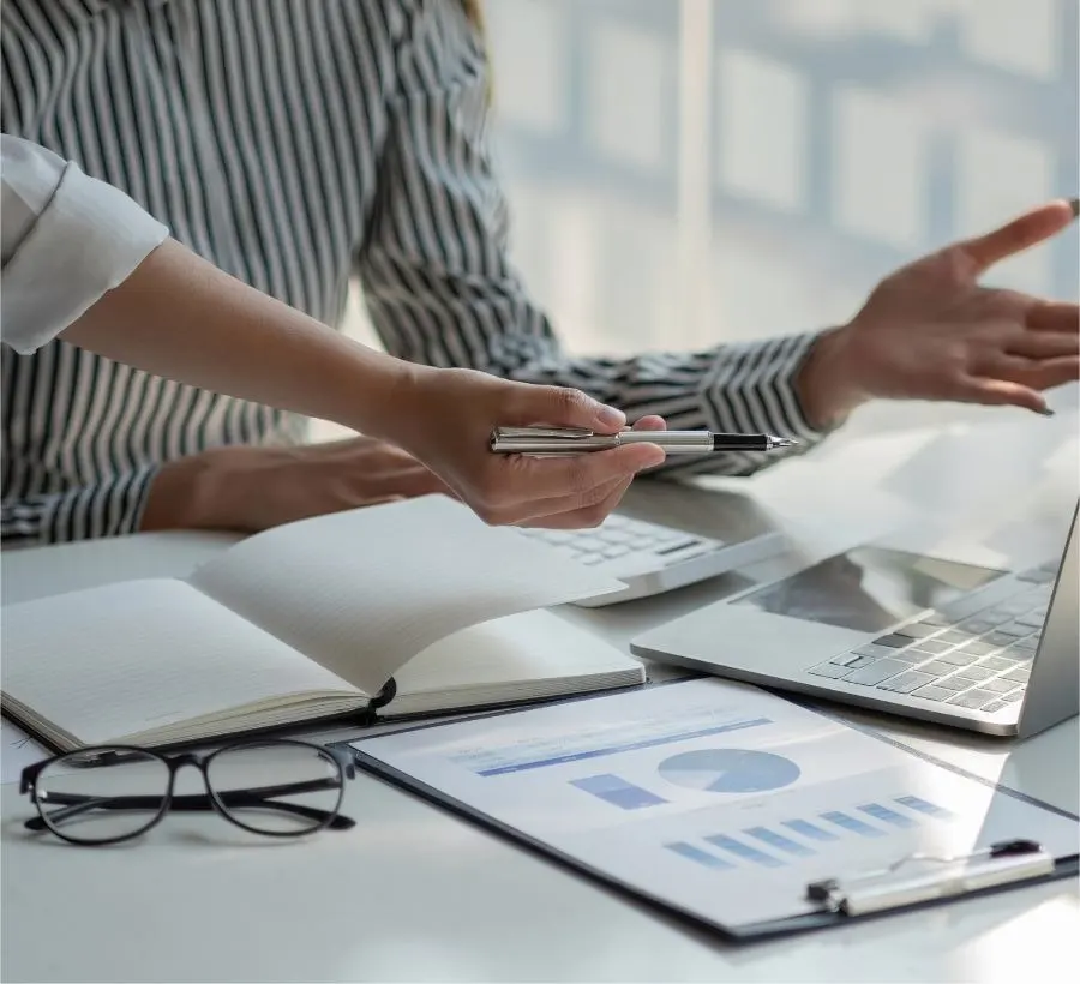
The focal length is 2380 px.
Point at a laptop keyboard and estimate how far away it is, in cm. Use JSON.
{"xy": [957, 651], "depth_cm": 114.3}
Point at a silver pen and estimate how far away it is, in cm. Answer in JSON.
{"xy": [625, 437], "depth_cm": 109.3}
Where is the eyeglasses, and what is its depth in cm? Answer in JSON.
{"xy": [151, 777], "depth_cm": 101.2}
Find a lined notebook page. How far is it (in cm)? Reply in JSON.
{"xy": [388, 582], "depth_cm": 116.4}
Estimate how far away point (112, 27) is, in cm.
161.9
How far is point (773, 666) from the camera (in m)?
1.119
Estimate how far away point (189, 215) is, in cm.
166.7
